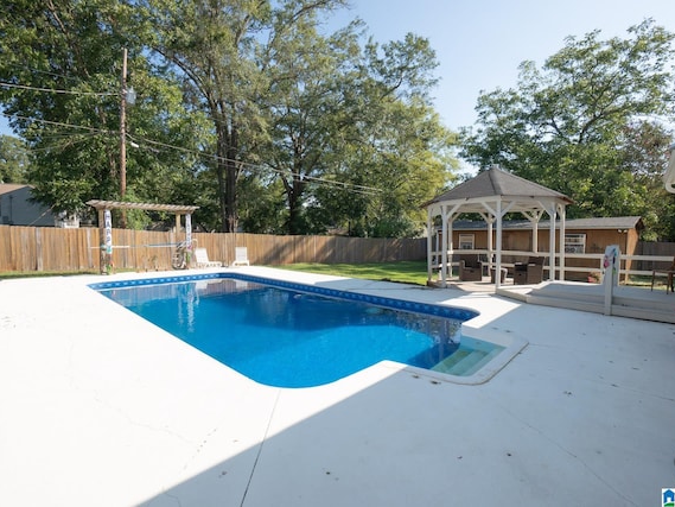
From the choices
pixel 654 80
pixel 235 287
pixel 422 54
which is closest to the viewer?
pixel 235 287

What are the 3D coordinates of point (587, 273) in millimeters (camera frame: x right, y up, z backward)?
(9044, -734, -12482)

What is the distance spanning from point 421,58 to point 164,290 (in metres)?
19.5

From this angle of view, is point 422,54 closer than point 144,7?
No

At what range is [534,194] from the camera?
7.67 meters

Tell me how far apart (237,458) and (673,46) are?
23.6 metres

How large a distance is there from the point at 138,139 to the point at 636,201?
21.9 metres

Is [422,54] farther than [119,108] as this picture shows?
Yes

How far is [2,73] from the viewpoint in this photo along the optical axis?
12.7m

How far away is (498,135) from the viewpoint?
19.5 m

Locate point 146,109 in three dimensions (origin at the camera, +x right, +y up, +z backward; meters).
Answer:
(-8.19, 6.14, -14.33)

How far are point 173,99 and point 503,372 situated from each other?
16.3 metres

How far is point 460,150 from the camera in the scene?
2161 cm

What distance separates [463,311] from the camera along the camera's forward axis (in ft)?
21.4

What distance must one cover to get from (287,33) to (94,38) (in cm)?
961

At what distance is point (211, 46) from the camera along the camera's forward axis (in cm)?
1574

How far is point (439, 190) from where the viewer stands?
78.3ft

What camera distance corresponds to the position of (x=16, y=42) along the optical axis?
1233cm

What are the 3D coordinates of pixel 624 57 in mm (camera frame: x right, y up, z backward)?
(13625, 9295, -16438)

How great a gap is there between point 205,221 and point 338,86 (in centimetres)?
1276

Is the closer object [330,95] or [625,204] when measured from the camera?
[625,204]

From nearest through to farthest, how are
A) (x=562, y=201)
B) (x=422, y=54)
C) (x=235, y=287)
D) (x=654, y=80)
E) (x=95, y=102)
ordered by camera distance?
(x=562, y=201), (x=235, y=287), (x=95, y=102), (x=654, y=80), (x=422, y=54)

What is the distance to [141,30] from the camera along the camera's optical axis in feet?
46.2
